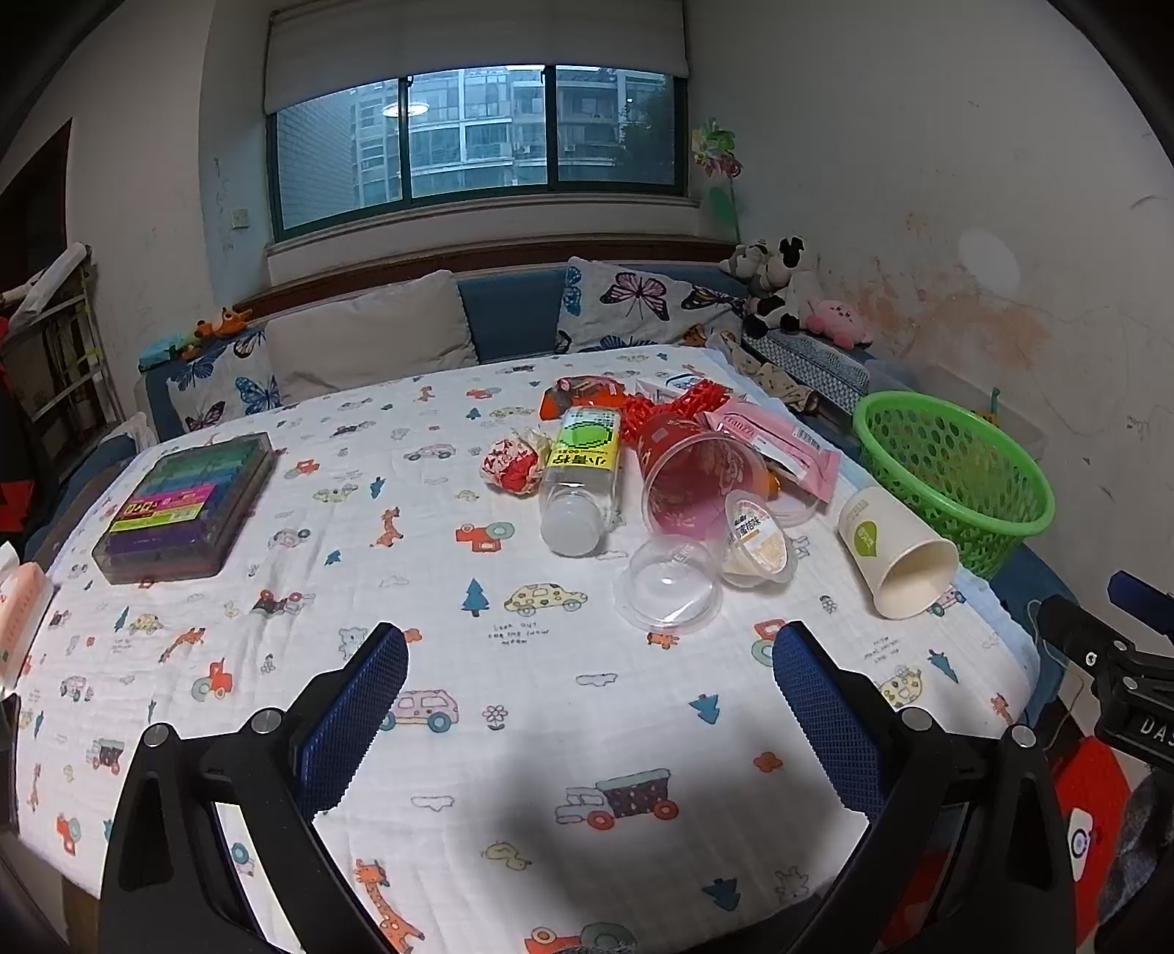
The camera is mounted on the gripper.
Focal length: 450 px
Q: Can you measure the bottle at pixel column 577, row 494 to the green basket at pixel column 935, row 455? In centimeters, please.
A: 51.5
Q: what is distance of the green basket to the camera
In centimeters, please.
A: 47.9
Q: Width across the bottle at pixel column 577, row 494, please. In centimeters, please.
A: 5.6
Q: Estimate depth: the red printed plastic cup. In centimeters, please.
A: 37.8
